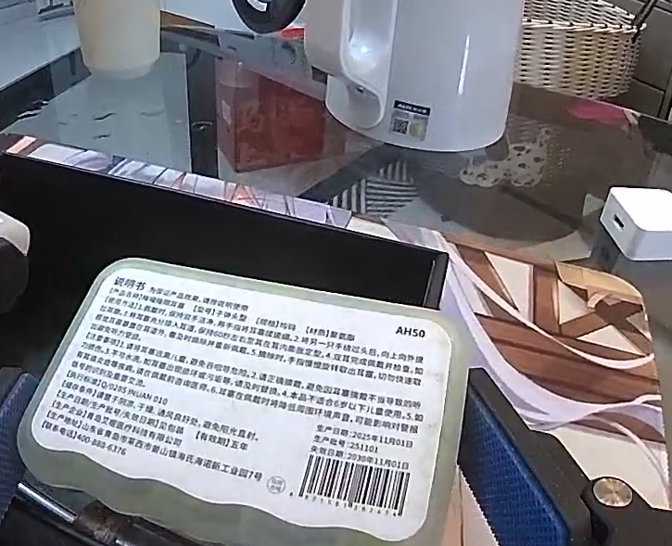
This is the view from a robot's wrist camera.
From where the camera sits, does the pale green translucent plastic case near x=246, y=411 lie nearer than pixel x=11, y=345? (Y/N)

Y.

Compared to pixel x=247, y=433, how much farther from the lens is pixel x=317, y=29? A rough figure will do. Reply in plain English.

The depth gap between pixel x=247, y=433 and the farther pixel x=317, y=29 is 218 millimetres.

How far from the camera would you say pixel x=69, y=115 is? A rough figure will do. Reply in plain English.

The camera's distance to pixel x=69, y=115 comes out to 385 millimetres.

